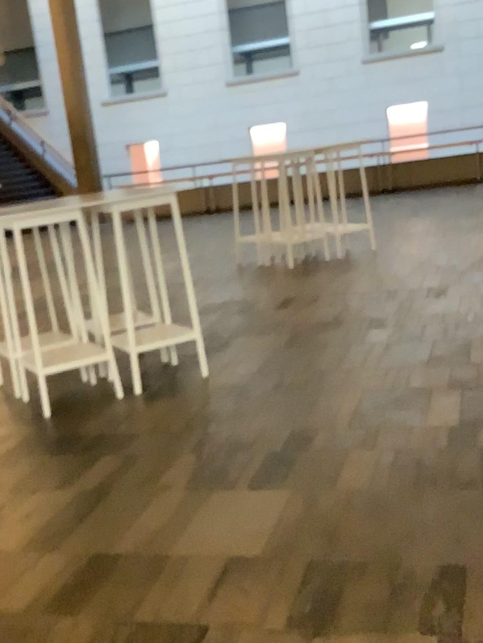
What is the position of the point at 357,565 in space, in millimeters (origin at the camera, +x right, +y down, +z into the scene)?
(388, 819, 3056)

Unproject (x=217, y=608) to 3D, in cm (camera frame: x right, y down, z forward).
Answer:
(-8, 91, 287)

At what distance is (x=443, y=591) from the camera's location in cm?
283

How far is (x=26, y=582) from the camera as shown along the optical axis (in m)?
3.17

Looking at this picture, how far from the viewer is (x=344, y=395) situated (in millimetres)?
4902

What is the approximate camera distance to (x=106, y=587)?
308 centimetres

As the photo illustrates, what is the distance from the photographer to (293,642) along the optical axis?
8.63ft

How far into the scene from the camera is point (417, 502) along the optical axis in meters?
3.51

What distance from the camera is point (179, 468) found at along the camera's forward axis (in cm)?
418

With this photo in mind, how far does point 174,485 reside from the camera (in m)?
3.97

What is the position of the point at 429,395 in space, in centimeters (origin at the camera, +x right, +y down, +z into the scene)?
(96, 38, 472)

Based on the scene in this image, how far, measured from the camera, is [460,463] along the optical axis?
3837 millimetres
